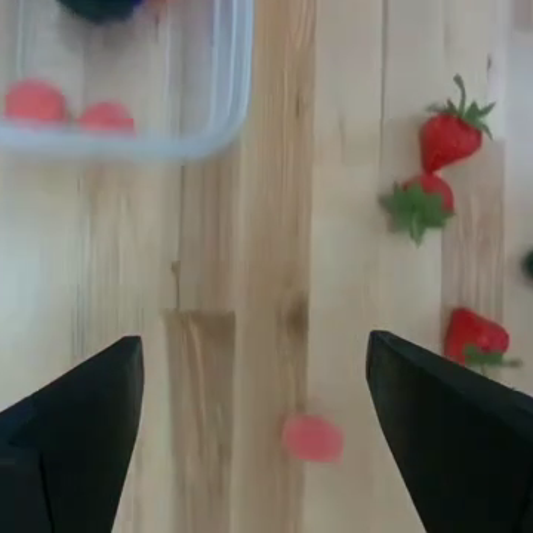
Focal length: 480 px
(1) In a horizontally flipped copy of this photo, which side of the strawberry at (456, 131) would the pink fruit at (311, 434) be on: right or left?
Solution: Right
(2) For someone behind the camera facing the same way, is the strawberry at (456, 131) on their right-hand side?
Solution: Yes
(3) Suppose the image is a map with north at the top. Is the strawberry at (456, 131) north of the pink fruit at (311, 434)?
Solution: Yes
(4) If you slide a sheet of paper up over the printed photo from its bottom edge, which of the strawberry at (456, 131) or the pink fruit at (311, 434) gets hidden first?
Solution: The pink fruit
